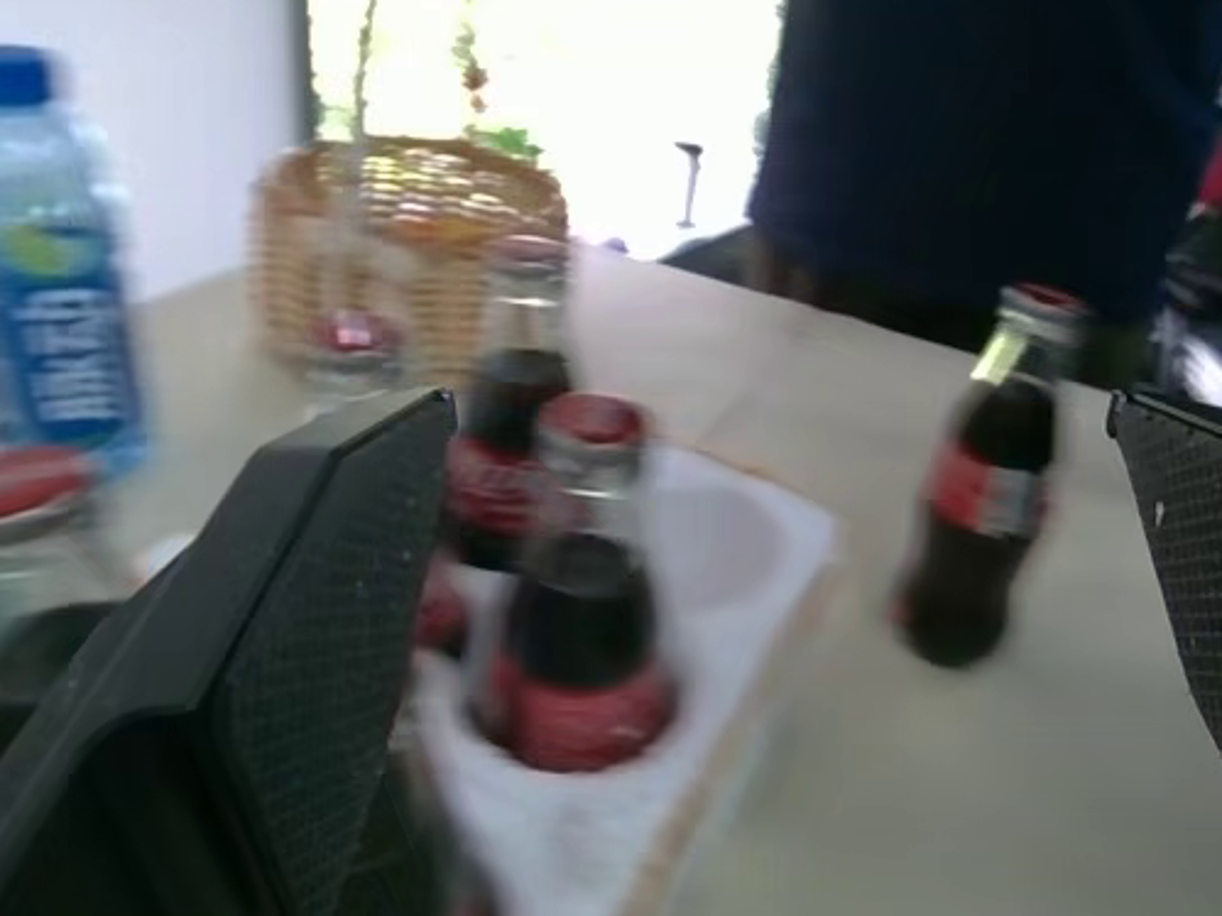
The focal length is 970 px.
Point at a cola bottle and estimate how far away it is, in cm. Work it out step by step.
Location: (985, 488)
Opposite edges: (934, 461), (1045, 490)
Apparent size = √((1045 - 934)² + (490 - 461)²) = 115 px
Real size ≈ 4.6 cm
Depth = focal length × real size / apparent size = 970 × 4.6 / 115 = 38.8 cm
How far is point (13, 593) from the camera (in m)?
0.20
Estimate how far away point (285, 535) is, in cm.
6.6
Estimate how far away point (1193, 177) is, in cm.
81.6
